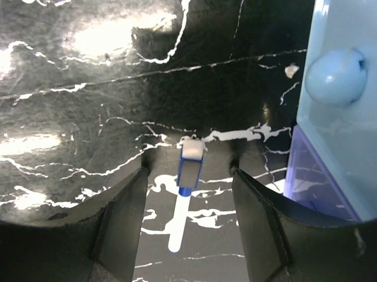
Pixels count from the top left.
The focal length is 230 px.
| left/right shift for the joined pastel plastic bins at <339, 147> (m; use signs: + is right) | 0.057 |
